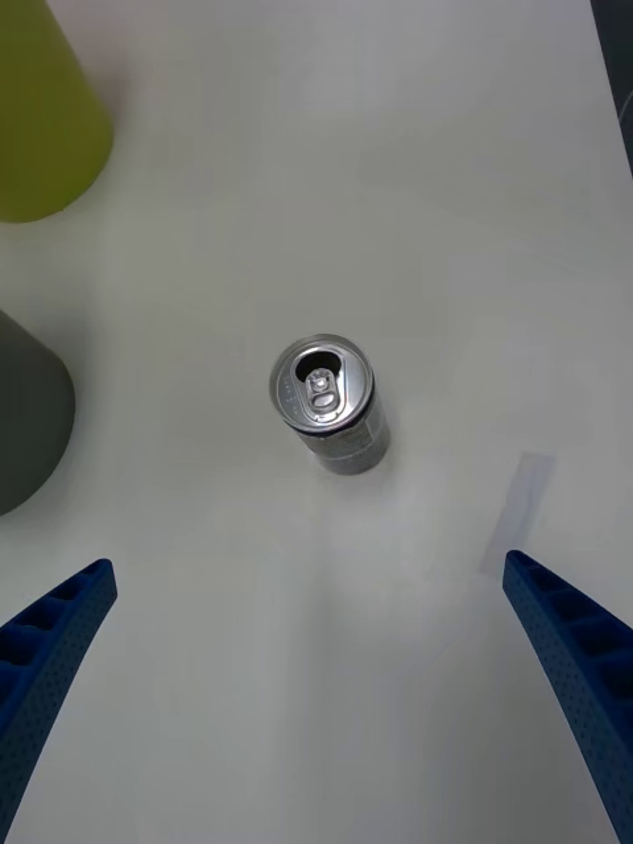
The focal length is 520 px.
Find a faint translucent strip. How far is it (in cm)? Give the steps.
Position in the image: (526, 507)
Edge pixels: (493, 575), (540, 453)
Span in pixels = √((540 - 493)² + (575 - 453)²) = 131 px
True span ≈ 8.1 cm
Distance = focal length · true span / span in pixels = 520 · 8.1 / 131 = 32.2 cm
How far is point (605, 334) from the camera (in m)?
0.337
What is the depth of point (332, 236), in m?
0.402
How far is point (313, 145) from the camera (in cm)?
43.3
